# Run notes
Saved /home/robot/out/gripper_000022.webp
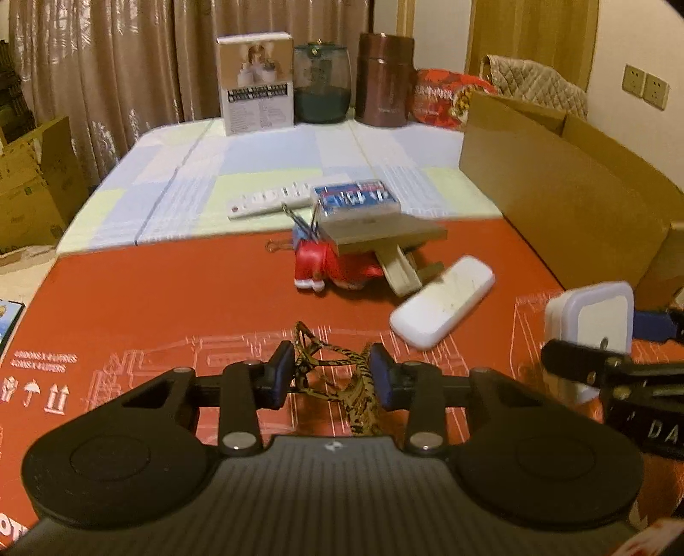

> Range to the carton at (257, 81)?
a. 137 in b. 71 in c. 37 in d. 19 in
d.
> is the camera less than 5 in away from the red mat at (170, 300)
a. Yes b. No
b.
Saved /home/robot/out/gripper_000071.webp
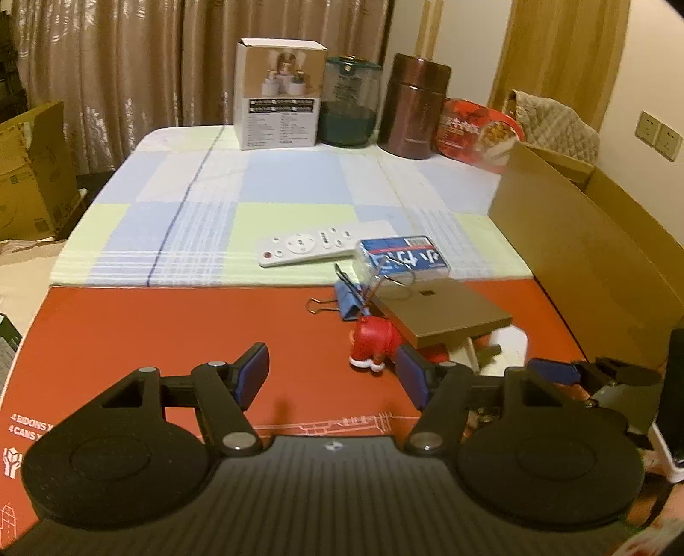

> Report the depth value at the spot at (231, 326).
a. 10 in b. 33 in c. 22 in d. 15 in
a.
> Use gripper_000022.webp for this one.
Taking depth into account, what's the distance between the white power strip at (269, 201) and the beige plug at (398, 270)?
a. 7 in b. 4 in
a.
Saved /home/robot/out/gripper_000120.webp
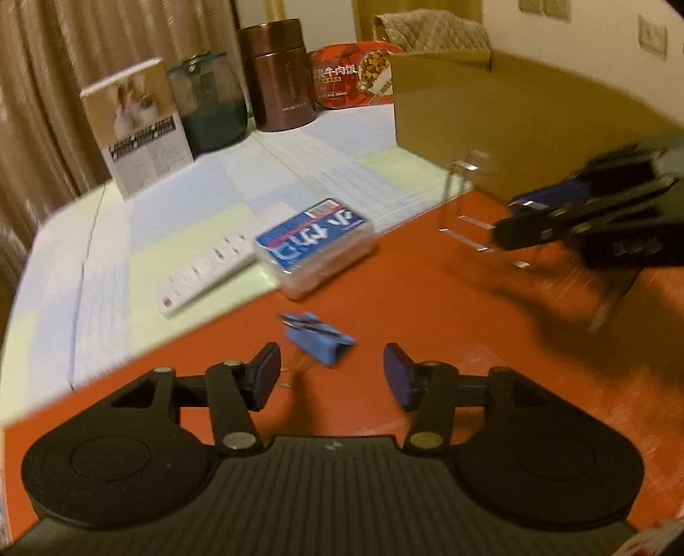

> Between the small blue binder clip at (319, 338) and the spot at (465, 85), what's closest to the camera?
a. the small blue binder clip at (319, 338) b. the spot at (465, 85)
a.
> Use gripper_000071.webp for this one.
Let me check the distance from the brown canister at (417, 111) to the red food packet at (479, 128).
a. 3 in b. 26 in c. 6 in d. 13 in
c.
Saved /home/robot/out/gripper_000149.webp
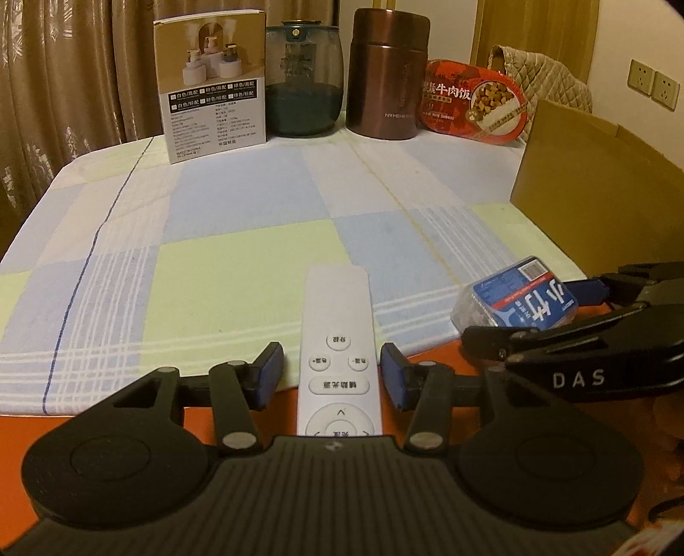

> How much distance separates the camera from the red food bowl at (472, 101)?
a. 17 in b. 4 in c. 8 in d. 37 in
a.
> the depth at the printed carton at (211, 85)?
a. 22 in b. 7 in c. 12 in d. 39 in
c.
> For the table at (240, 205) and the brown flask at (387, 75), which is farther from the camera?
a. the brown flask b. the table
a.
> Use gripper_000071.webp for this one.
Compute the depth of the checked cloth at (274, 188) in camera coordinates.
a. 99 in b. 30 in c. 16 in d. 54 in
c.
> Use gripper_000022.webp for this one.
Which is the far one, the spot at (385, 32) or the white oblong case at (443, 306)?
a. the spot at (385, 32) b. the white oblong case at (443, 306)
a.
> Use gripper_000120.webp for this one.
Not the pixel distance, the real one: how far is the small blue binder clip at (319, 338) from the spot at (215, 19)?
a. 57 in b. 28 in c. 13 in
a.
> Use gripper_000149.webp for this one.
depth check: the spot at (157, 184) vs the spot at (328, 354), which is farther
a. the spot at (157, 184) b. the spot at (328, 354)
a.
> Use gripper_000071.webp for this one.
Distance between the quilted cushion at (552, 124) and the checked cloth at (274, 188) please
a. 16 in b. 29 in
b.
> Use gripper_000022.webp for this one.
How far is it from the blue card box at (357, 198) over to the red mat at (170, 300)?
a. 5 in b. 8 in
b.
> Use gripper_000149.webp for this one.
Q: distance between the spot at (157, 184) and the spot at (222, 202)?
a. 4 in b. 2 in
a.
